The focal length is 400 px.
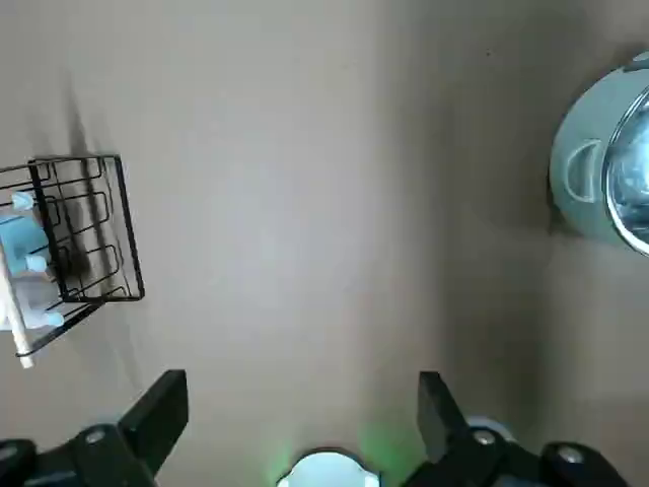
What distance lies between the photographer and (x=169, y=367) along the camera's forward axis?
679 mm

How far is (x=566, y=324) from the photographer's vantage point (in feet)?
2.07

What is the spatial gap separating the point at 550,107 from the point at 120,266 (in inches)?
27.01

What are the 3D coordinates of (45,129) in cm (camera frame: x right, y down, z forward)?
(-41.3, -17.6, 57.2)

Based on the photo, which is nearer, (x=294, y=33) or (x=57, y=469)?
(x=57, y=469)

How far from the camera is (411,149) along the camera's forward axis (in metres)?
0.56

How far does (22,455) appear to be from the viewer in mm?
91

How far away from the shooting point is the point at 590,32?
0.52m

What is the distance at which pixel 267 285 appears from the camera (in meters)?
0.63

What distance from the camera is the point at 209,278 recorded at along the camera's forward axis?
630 millimetres

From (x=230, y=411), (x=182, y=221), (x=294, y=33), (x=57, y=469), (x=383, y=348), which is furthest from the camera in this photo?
(x=230, y=411)

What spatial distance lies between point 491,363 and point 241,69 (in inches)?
23.70

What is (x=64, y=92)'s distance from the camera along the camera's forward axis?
557mm

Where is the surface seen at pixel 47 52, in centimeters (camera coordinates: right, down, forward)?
(-38.8, -27.4, 54.3)

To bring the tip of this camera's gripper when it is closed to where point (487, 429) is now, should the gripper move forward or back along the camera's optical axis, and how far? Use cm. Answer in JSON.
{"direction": "back", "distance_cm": 5.7}

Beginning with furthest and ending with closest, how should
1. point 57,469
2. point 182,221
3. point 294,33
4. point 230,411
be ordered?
1. point 230,411
2. point 182,221
3. point 294,33
4. point 57,469

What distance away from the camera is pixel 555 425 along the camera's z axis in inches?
27.03

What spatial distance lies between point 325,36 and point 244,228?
29.4 cm

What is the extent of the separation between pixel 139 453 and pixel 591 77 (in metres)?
0.66

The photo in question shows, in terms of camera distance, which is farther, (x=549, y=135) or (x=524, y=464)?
(x=549, y=135)

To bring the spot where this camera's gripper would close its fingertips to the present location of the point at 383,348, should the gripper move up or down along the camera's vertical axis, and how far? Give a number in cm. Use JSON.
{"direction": "down", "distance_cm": 11.5}

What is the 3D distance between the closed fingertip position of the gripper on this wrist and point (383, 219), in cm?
45.8

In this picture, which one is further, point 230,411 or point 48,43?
point 230,411

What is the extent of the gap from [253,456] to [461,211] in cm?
57.3

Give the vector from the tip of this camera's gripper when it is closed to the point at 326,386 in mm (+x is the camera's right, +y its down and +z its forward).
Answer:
(8, 186, 523)

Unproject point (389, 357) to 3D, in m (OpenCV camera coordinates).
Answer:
(0.107, 0.182, 0.660)

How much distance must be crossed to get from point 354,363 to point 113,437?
597 mm
